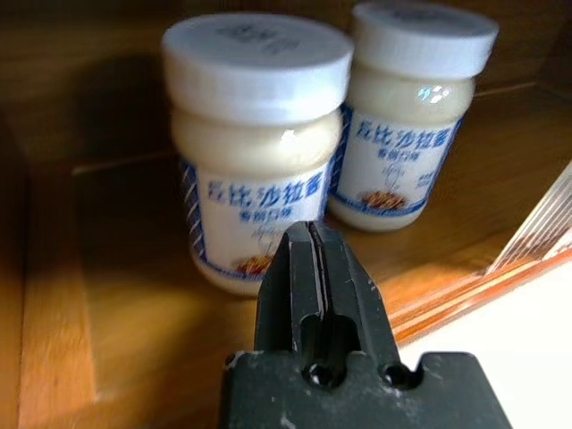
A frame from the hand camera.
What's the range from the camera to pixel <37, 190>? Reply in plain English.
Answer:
From where the picture was taken, pixel <37, 190> is about 7 in away.
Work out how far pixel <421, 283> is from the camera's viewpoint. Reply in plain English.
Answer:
The range from the camera to pixel <421, 283> is 6 in.
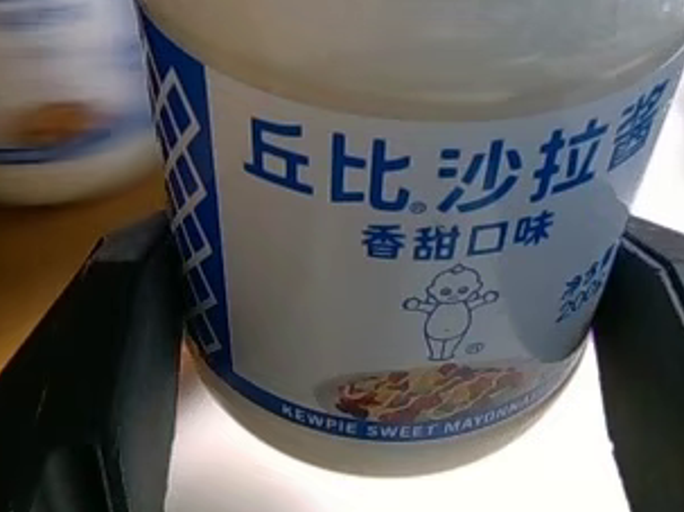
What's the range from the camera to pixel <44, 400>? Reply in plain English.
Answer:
From where the picture was taken, pixel <44, 400> is about 3 in away.
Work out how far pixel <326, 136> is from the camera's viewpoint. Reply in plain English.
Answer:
The range from the camera to pixel <326, 136> is 3 in.
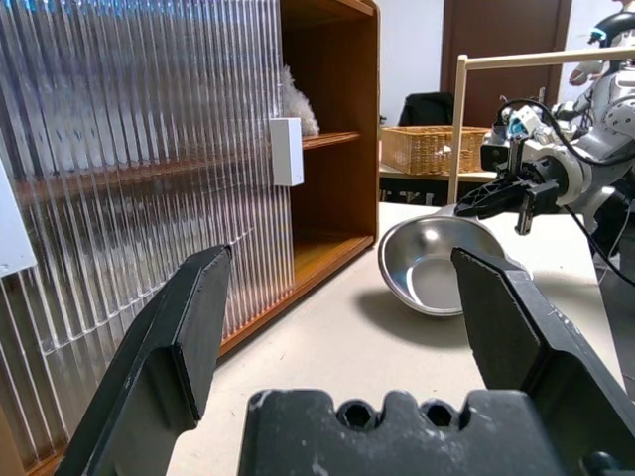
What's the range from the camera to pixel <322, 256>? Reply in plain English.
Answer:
From where the picture was taken, pixel <322, 256> is about 20 in away.
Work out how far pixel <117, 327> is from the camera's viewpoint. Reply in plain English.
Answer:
The range from the camera to pixel <117, 327> is 9 in.
